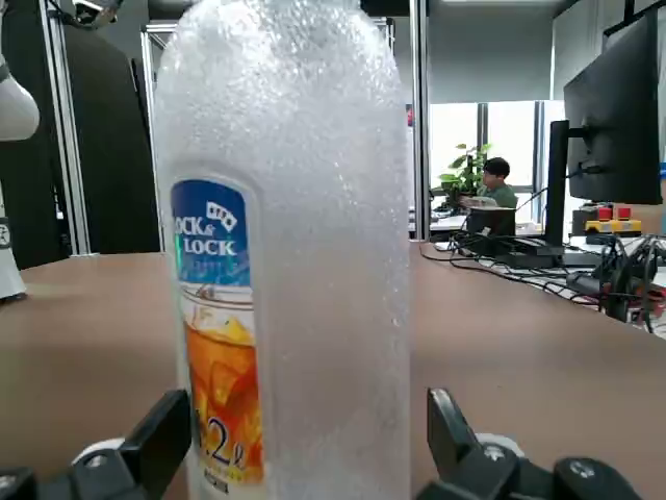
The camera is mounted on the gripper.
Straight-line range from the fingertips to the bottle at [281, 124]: 100 mm.
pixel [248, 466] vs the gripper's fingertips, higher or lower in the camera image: Lower.
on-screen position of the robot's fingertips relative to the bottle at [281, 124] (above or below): Below.
